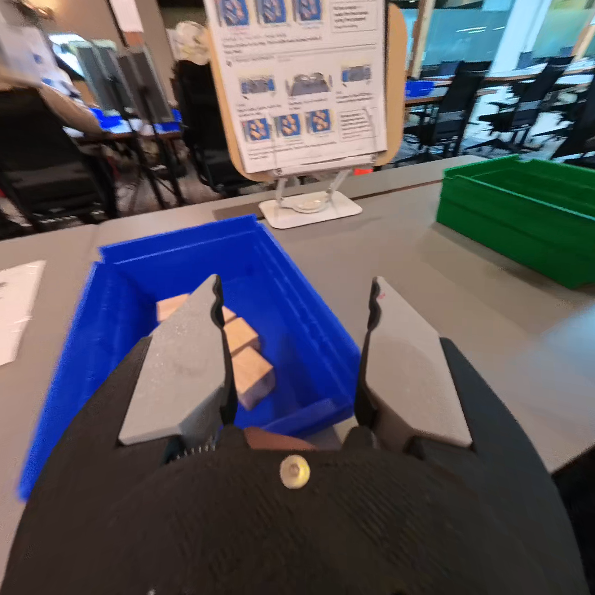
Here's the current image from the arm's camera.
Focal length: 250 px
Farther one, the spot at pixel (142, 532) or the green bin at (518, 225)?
the green bin at (518, 225)
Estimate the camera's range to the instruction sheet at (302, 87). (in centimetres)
42.1 centimetres
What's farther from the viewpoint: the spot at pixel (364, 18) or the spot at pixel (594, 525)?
the spot at pixel (364, 18)
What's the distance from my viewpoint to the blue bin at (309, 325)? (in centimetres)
26.3 centimetres
